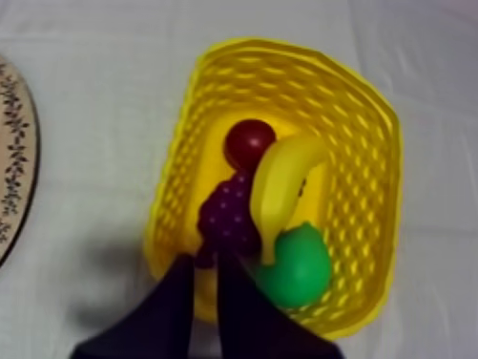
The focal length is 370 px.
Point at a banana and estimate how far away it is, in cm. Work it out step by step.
Position in the image: (298, 152)
Edge pixels: (254, 181), (296, 203)
Size in the image = √((296 − 254)² + (203 − 181)²) = 47 px
Real size ≈ 3.7 cm
Distance from the camera = focal length × real size / size in the image = 370 × 3.7 / 47 = 29.1 cm
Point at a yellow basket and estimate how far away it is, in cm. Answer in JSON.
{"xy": [271, 81], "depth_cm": 32.4}
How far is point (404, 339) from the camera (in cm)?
33.1
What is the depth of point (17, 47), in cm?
35.0
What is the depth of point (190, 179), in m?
0.311
